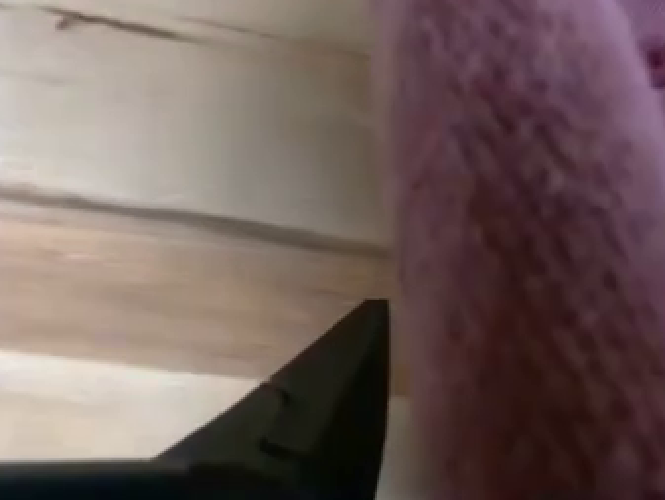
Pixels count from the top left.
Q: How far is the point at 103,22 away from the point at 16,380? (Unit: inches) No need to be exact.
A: approx. 3 in
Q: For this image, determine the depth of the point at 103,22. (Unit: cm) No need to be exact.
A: approx. 9 cm
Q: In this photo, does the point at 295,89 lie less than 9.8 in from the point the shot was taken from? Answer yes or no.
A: yes
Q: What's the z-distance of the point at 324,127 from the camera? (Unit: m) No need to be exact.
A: approx. 0.10 m
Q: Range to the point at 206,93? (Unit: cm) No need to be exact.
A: approx. 10 cm
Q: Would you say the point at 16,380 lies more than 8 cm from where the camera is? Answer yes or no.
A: yes
